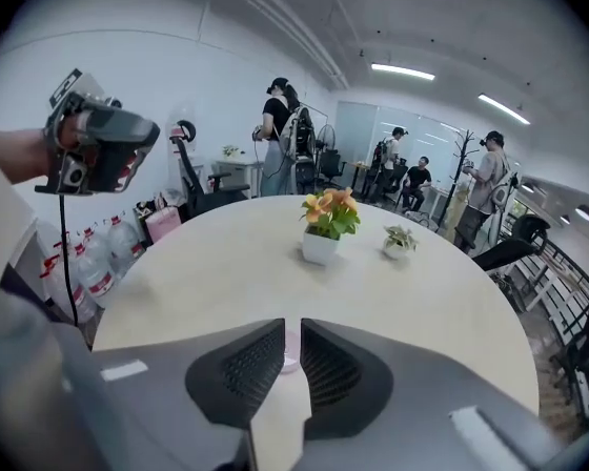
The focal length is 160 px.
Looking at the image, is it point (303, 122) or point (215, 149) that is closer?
point (303, 122)

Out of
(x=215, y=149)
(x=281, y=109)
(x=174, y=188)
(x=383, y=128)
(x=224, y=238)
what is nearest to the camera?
(x=224, y=238)

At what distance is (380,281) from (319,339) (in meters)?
0.26

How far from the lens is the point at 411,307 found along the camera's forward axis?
0.762 ft

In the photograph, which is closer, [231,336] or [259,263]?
[231,336]

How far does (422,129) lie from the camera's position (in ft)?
8.98

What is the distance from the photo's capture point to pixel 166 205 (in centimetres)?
106.1

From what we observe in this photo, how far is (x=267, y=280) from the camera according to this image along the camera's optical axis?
0.876 ft

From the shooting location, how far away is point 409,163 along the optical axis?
3163 mm

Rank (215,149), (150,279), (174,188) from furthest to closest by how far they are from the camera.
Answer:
1. (215,149)
2. (174,188)
3. (150,279)

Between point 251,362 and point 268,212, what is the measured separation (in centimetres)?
46.7

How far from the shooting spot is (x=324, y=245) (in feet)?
0.91

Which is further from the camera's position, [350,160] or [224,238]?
[350,160]

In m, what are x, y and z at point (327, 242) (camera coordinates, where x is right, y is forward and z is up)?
(0.057, 0.271, -0.012)

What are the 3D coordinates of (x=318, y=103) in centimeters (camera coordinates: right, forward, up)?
(53.7, 304.5, 304.2)

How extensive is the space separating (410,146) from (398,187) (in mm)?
1084

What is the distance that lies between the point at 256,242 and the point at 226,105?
2.09 metres

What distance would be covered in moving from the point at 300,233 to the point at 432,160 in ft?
14.61

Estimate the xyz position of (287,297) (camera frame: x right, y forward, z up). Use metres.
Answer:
(-0.011, 0.240, -0.097)

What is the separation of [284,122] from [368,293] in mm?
1476

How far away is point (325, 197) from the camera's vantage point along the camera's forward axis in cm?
26.5

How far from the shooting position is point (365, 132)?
11.280 feet

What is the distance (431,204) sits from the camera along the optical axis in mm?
3192
